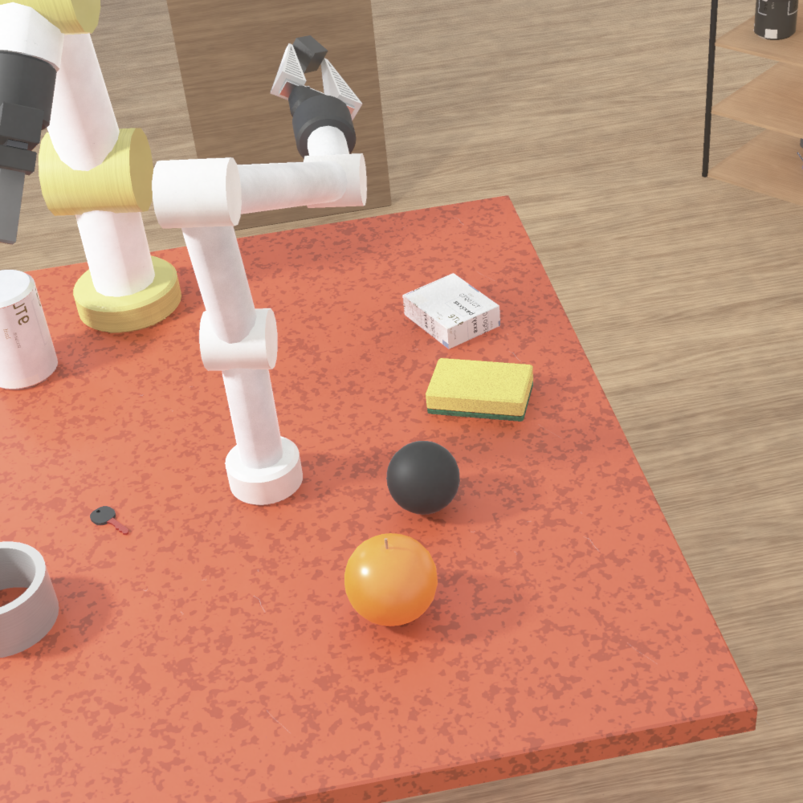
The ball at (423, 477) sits 3.9 feet from the camera.
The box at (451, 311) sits 4.7 feet from the camera.
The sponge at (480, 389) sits 4.4 feet from the camera.
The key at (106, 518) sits 4.1 feet from the camera.
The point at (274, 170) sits 3.9 feet from the camera.
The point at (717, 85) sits 10.8 feet from the camera.
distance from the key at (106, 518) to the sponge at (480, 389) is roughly 1.2 feet
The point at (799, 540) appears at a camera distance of 6.7 feet.
